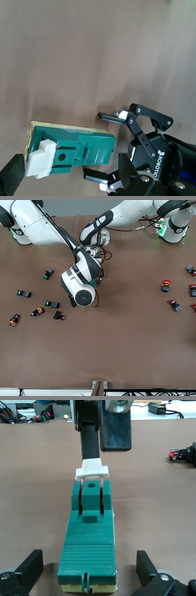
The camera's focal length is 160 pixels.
the white lever at (x=40, y=159) side relative to gripper (left/right) - left
